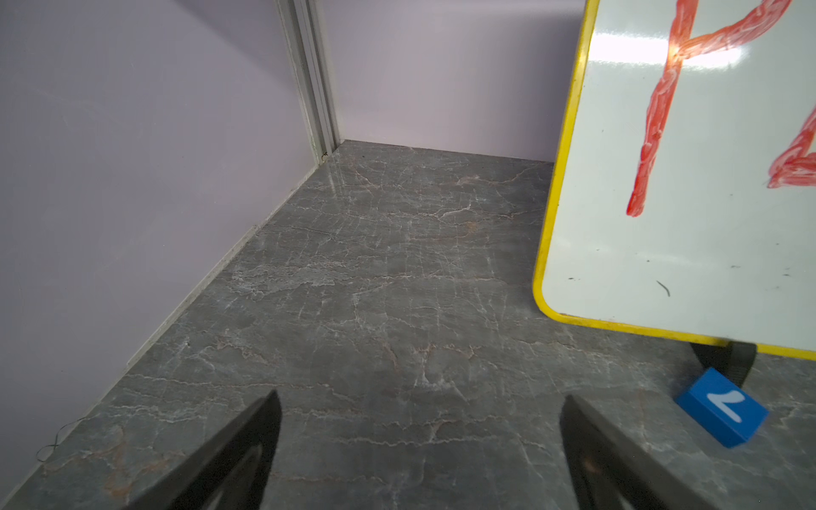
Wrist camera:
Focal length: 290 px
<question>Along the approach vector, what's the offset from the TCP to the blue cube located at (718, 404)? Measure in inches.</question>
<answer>Approx. 1.7 inches.</answer>
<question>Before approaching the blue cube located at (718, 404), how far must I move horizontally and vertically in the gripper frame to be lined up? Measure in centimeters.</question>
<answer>Shift 17.1 centimeters right and 5.4 centimeters down.</answer>
